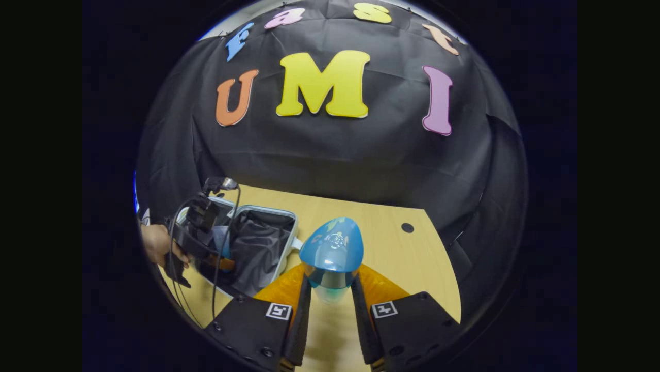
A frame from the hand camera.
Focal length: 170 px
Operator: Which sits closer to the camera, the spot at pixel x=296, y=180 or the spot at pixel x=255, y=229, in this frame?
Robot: It looks like the spot at pixel x=255, y=229 is nearer.
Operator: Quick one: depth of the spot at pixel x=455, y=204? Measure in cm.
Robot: 63.4 cm from the camera.
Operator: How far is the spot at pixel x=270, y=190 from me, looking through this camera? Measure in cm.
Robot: It's about 74.8 cm away.
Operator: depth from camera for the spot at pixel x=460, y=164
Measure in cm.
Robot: Roughly 54.6 cm.
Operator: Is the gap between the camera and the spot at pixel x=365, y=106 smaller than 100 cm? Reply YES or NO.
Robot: YES
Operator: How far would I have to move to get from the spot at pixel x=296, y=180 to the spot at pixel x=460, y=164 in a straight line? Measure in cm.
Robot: 74.5 cm or so.
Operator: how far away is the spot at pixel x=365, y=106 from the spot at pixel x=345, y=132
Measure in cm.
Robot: I get 13.7 cm.
